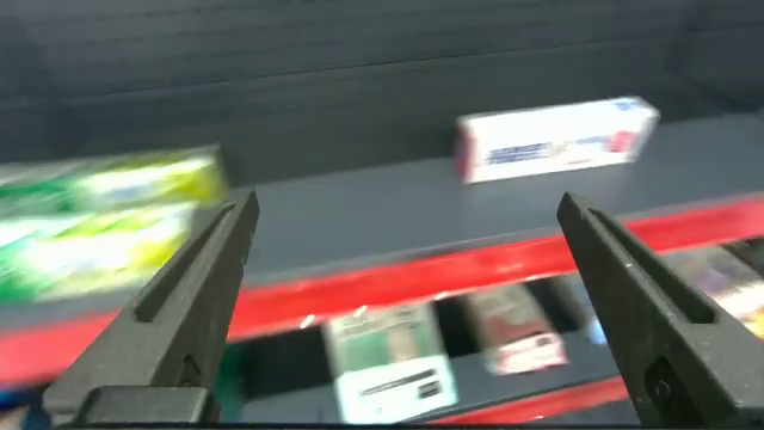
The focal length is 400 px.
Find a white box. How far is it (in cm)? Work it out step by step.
Pixel: (555, 136)
Edges: (555, 106), (562, 171)
Span in the image = √((562 - 555)² + (171 - 106)²) = 65 px
Physical span ≈ 6.8 cm
Distance from the camera = focal length × physical span / span in the image = 400 × 6.8 / 65 = 41.8 cm
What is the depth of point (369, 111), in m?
0.545
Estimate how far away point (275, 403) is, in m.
0.663
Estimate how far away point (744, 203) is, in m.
0.373
